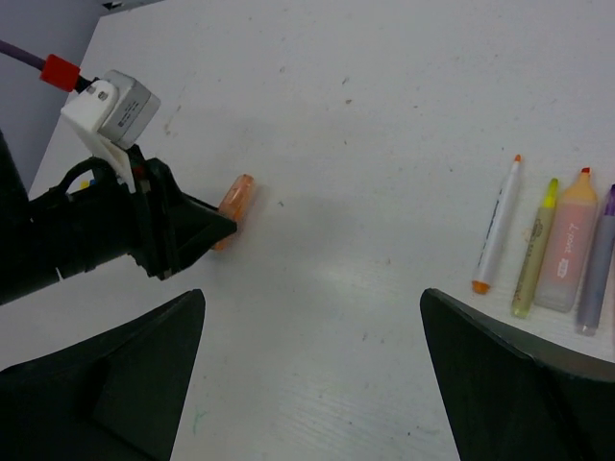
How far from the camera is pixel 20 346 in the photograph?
524 mm

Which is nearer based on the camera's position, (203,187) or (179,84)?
(203,187)

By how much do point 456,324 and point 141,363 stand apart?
0.088 meters

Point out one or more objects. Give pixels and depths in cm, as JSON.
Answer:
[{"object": "table", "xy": [384, 115], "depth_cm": 36.2}]

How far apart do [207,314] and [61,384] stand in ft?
1.114

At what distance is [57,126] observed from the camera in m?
0.658

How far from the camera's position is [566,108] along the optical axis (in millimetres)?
290

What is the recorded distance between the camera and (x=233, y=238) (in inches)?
15.90

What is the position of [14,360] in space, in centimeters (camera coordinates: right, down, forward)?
(-41.9, 17.3, 52.1)

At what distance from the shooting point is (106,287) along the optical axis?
0.476 meters

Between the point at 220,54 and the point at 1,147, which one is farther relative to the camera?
the point at 220,54

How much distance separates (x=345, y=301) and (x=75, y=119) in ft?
0.787

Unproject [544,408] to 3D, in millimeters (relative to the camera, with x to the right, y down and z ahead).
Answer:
(42, 32, 69)

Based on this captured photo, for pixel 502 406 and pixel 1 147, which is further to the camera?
pixel 1 147

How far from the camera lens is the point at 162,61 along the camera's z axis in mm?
563

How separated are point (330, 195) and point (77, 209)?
20.9 centimetres

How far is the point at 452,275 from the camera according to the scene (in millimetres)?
295

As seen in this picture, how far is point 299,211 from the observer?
37.5 centimetres
